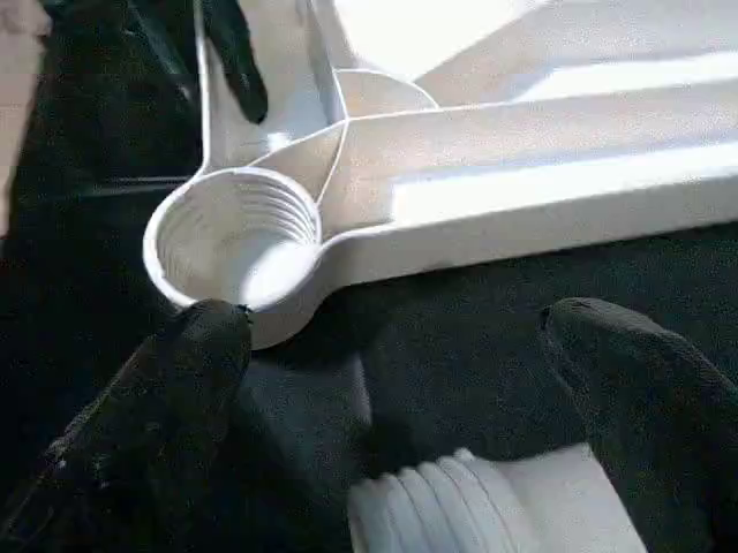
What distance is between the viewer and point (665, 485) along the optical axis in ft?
0.187

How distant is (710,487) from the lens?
52 millimetres

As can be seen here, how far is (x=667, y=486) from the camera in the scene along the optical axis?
57mm

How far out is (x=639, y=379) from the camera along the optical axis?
0.062 m

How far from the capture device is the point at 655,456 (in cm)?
5.8

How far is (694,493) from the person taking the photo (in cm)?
5.3

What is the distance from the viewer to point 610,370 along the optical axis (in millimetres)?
67

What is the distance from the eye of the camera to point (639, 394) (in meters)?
0.061
